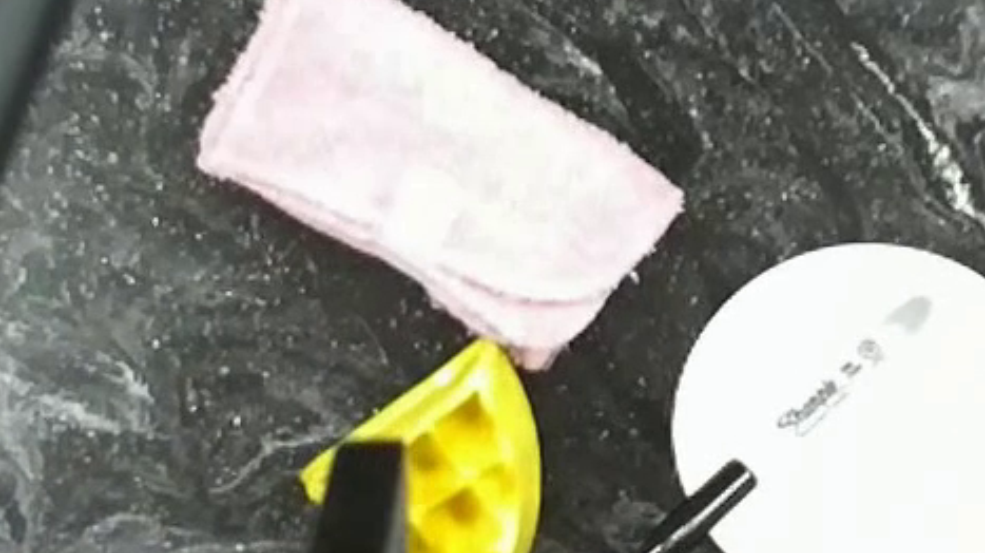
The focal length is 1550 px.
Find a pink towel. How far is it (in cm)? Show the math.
Position in the image: (374, 125)
Opposite edges: (245, 52), (622, 282)
Span in the image = sqrt((622 - 245)^2 + (282 - 52)^2) = 442 px
Physical span ≈ 14.1 cm
Distance from the camera = focal length * physical span / span in the image = 1550 * 14.1 / 442 = 49.4 cm
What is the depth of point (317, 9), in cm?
49.1
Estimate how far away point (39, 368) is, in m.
0.55
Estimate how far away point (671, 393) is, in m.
0.53
